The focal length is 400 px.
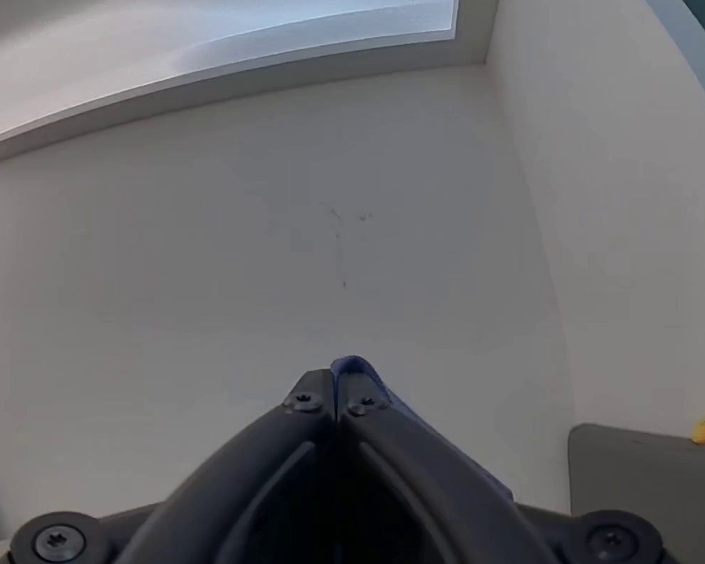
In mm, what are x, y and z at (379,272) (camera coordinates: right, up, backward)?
(88, 28, -1294)

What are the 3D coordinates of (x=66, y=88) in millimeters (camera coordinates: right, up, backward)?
(-1307, 821, -1355)

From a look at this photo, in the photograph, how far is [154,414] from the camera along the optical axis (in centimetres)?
120.2

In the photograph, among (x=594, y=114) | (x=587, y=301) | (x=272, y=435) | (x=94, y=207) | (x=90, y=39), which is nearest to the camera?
(x=272, y=435)

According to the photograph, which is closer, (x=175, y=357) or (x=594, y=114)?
(x=594, y=114)

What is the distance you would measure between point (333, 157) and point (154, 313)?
866mm

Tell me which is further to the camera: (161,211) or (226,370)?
(161,211)

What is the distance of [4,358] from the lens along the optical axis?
1.27 metres

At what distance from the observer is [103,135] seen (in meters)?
1.57

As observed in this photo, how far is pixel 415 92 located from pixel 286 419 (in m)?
1.65

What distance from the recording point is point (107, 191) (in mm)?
1470

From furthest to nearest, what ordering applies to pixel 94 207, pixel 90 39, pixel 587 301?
pixel 94 207, pixel 90 39, pixel 587 301

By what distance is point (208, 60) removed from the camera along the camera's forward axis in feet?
4.37

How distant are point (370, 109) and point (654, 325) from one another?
4.154 ft

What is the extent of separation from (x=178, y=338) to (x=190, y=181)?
61.4 cm

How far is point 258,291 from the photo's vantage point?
130.5cm

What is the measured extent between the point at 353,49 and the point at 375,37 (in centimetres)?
9.8

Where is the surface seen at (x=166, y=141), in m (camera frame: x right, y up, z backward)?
(-0.802, 0.579, -1.524)

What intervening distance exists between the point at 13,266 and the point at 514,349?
204.6 cm

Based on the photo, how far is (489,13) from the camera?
1126mm

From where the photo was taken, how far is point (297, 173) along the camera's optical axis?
56.05 inches

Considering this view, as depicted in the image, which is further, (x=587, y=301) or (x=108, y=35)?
(x=108, y=35)

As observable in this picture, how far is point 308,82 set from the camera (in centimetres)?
144.5
